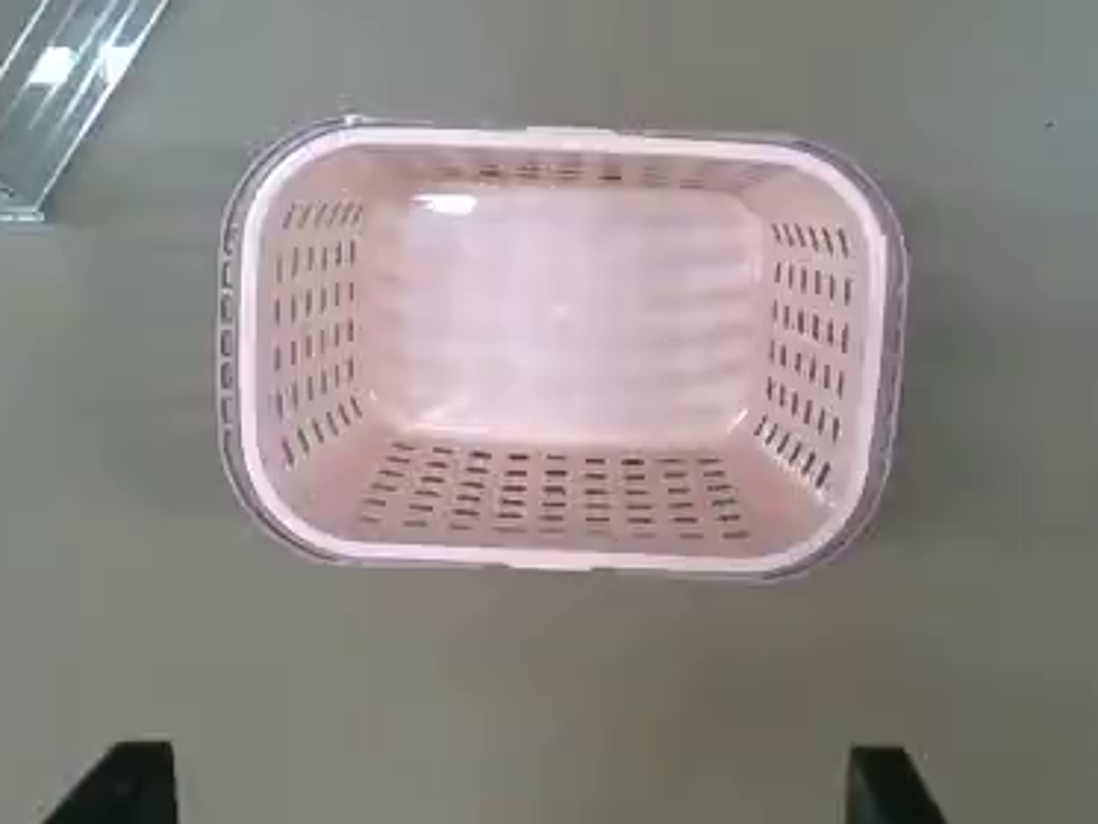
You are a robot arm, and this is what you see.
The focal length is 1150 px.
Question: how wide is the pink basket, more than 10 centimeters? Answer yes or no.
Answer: Yes

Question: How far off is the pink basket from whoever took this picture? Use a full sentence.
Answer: The pink basket appears at a camera distance of 67.4 centimeters.

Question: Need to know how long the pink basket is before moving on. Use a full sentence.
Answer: At full length, the pink basket measures close to 29.7 centimeters.

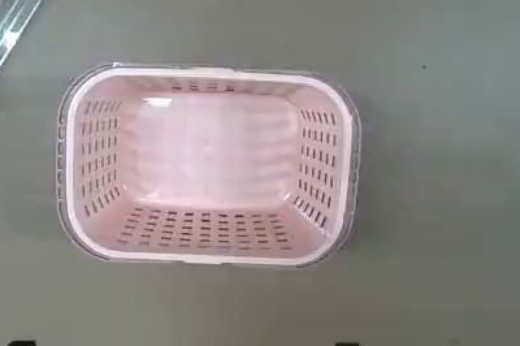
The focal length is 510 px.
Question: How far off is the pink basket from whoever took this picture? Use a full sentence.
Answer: The pink basket appears at a camera distance of 67.4 centimeters.

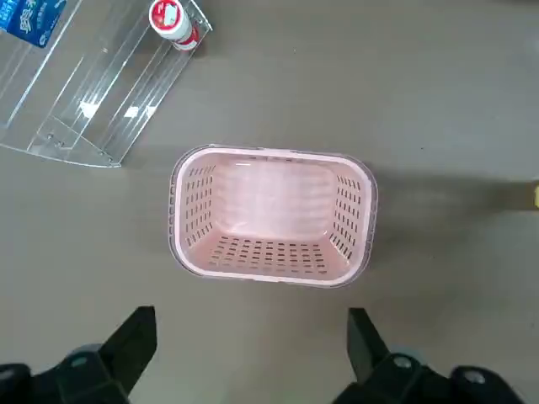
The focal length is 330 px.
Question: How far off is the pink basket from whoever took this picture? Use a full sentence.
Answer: The pink basket appears at a camera distance of 64.8 centimeters.

